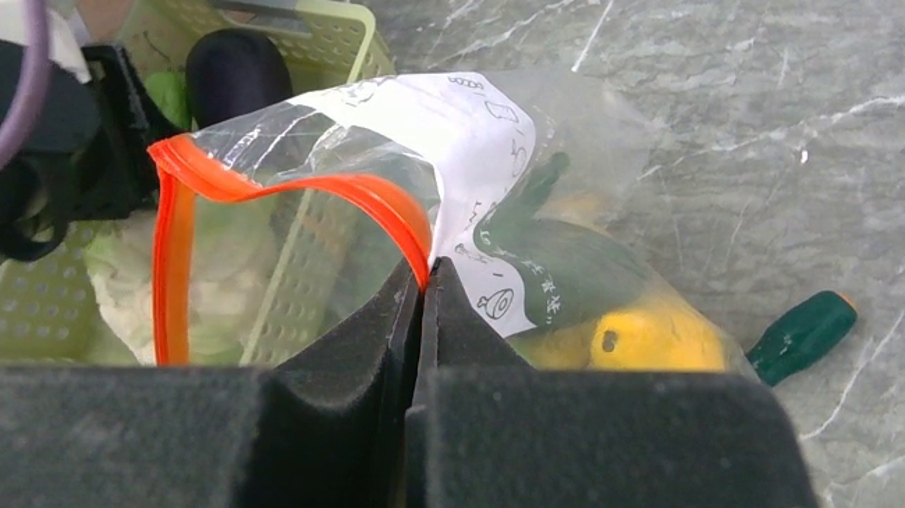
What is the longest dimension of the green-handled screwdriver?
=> 0.059 meters
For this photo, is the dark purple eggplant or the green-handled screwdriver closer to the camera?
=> the green-handled screwdriver
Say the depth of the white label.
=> 0.156 meters
